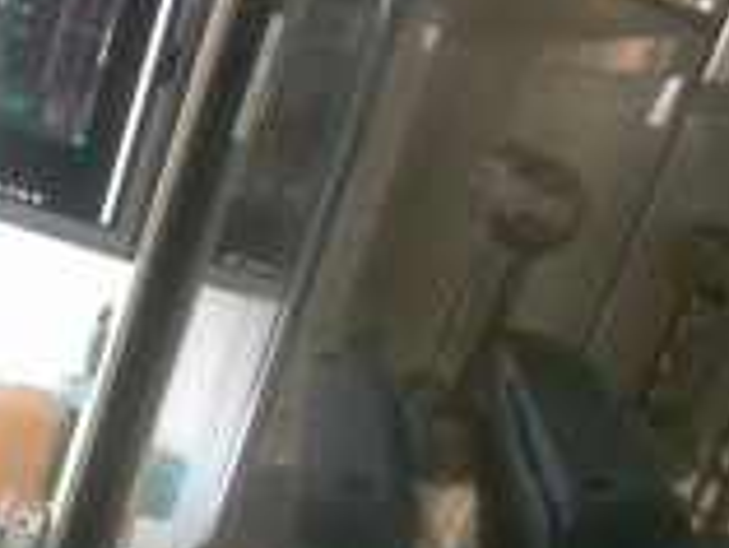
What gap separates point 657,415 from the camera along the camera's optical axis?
133 mm

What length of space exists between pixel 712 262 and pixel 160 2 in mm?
1731

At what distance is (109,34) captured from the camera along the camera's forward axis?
1750 mm

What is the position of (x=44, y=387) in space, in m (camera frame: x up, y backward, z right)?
(-0.463, -4.028, -1.299)

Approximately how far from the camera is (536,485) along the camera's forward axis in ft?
0.272

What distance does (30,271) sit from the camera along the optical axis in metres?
4.002

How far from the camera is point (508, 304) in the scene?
0.110 meters

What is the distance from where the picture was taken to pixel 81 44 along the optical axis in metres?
1.746

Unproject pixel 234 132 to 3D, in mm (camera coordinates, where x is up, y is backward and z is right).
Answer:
(185, -1350, -173)

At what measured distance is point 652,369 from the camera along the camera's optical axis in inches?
5.14

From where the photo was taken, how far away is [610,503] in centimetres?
7.4
